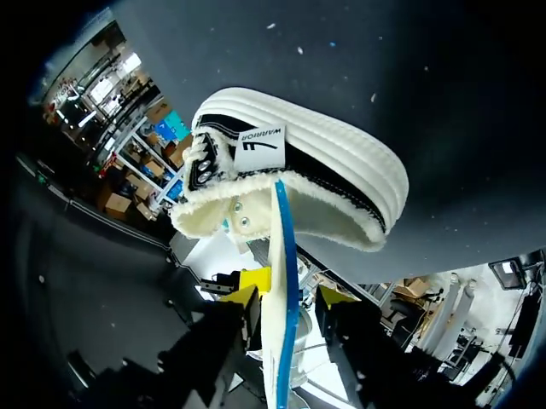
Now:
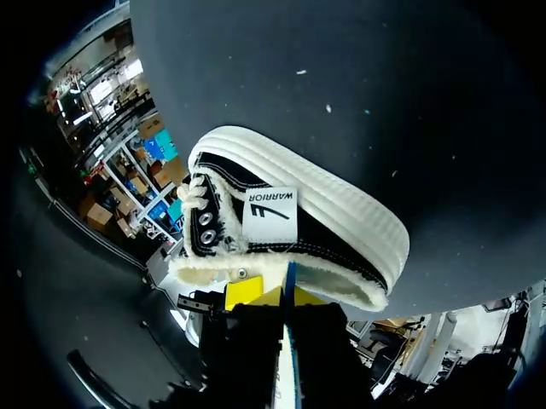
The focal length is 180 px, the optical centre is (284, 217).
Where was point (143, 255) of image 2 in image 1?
[166, 235]
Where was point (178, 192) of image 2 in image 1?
[185, 156]
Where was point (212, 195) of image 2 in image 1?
[210, 147]
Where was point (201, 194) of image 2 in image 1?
[202, 149]
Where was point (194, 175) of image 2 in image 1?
[196, 136]
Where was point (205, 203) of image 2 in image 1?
[204, 154]
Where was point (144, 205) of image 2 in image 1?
[162, 187]
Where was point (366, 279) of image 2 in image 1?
[356, 206]
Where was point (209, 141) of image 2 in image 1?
[207, 105]
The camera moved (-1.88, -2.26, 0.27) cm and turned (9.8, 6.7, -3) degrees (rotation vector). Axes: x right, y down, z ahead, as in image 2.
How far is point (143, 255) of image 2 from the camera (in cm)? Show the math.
In image 1: (166, 235)
Lens distortion: too large to triangulate
Depth by eye ≈ 339.0 cm
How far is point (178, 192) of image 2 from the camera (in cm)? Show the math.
In image 1: (185, 156)
Lens distortion: too large to triangulate
Depth by eye ≈ 18.1 cm
